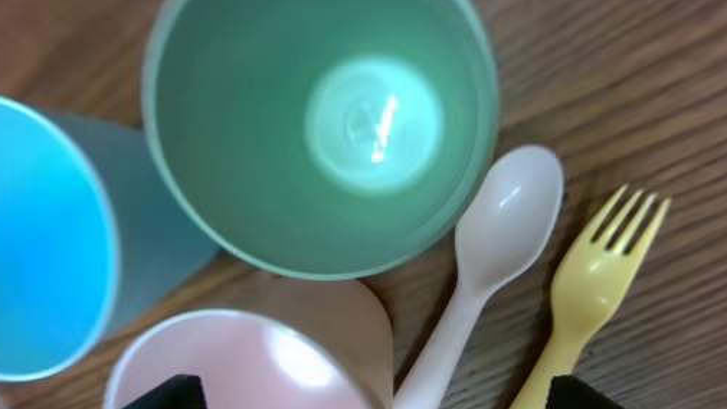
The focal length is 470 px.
Does the right side of the frame lie nearer to the blue cup at column 12, row 239 than the left side does?
Answer: no
Suppose the green cup at column 321, row 91 is dragged straight away from the blue cup at column 12, row 239. Which way does it move in the camera's view, left or right?
Answer: right
